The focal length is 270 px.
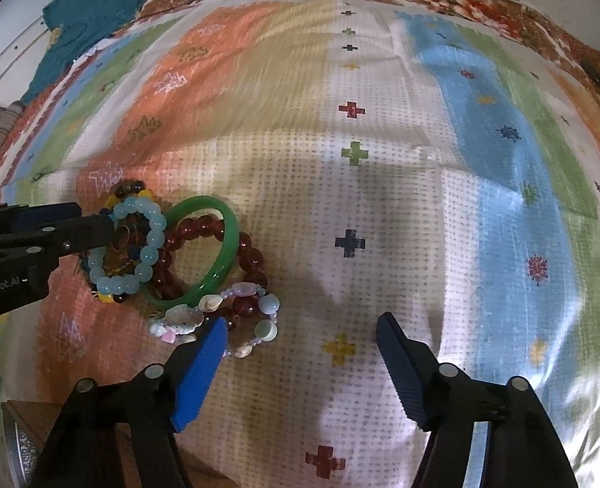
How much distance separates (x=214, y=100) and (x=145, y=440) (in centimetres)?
23.6

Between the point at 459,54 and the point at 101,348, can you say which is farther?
the point at 459,54

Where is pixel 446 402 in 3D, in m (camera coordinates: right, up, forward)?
(0.043, -0.046, 0.058)

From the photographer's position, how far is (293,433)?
0.341 feet

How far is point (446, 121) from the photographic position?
0.173 m

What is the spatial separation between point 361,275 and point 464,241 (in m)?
0.066

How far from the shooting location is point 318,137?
0.155 m

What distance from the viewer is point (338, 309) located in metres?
0.129

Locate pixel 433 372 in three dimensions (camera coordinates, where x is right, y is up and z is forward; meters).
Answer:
(0.043, -0.041, 0.070)

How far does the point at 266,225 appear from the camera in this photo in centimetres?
15.1

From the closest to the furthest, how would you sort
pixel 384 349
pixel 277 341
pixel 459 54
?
pixel 384 349 < pixel 277 341 < pixel 459 54

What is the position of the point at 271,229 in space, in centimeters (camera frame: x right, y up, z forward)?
(-1.6, 0.8, 15.0)

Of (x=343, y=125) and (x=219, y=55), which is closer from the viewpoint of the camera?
(x=343, y=125)

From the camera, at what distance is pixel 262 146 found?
0.161 metres

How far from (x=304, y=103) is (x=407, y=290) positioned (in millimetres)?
154

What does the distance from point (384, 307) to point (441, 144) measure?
0.126 metres

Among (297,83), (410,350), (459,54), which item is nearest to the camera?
(410,350)

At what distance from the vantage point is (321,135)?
155mm

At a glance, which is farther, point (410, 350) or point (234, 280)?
point (234, 280)

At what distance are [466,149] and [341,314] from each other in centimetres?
15.2

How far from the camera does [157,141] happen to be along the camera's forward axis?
0.187 metres

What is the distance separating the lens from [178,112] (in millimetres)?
199

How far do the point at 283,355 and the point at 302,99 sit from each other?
182 mm
